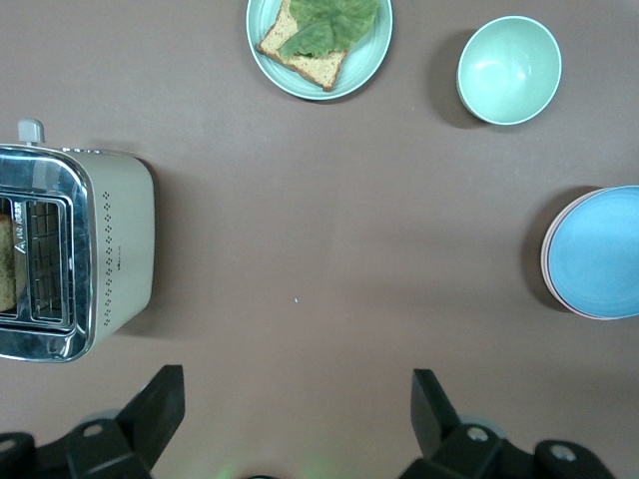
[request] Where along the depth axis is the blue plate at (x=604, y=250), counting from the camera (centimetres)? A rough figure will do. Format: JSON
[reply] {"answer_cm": 57}
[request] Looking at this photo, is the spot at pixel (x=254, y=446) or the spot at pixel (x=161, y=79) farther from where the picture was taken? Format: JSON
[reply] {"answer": "spot at pixel (x=254, y=446)"}
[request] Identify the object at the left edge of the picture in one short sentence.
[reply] It is a white and chrome toaster.
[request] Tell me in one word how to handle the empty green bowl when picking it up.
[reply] Gently
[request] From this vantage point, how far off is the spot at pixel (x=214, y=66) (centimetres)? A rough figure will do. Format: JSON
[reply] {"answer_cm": 55}
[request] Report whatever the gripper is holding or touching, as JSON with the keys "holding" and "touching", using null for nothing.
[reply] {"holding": null, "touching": null}
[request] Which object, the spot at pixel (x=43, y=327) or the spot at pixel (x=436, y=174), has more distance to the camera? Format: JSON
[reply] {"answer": "spot at pixel (x=436, y=174)"}
